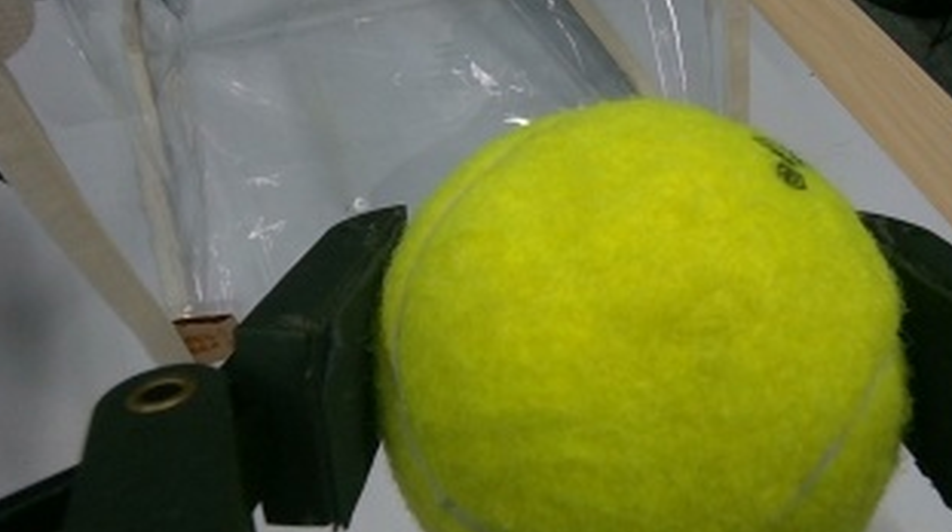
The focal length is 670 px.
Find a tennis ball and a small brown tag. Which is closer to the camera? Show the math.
Tennis ball: pixel (644, 399), depth ≈ 6.4 cm
Small brown tag: pixel (206, 331), depth ≈ 21.6 cm
Comparison: 6.4 < 21.6
Closer to the camera: tennis ball
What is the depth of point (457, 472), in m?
0.07
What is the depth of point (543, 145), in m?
0.08
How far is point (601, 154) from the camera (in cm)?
7.7
